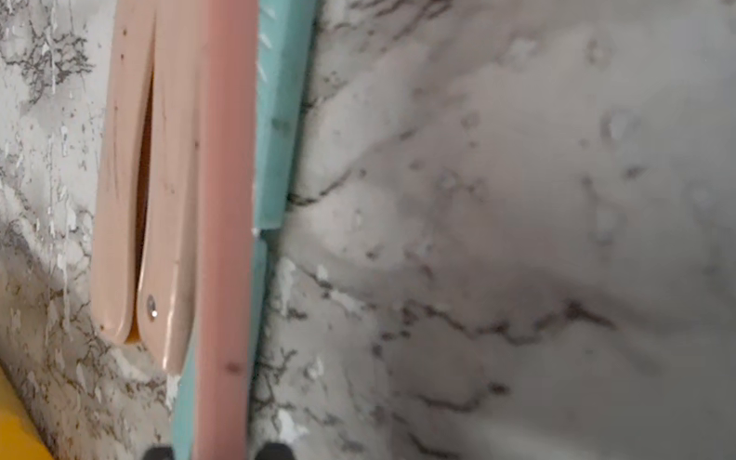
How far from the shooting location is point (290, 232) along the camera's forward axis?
11.8 cm

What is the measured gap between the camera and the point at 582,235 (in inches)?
3.34

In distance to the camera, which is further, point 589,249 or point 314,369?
point 314,369

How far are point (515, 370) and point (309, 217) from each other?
1.58 inches

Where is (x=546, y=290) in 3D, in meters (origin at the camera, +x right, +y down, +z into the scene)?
(0.021, 0.006, 0.089)

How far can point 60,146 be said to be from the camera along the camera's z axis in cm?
19.4

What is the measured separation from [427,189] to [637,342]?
30 millimetres

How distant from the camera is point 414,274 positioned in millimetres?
101

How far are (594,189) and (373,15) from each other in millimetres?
40

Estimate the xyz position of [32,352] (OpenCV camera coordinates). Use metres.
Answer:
(-0.130, 0.046, 0.229)

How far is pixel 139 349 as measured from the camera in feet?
0.543

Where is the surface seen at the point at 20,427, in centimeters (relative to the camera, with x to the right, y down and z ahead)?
(-12.4, 6.7, 21.3)

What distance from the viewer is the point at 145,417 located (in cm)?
16.6

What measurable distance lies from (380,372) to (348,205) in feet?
0.081

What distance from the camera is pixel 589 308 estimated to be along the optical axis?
0.086m

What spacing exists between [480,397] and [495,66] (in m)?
0.042

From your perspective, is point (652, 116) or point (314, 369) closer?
point (652, 116)

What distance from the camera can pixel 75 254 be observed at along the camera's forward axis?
0.192m

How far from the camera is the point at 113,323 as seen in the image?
0.152 meters

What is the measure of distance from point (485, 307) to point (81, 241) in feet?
0.466
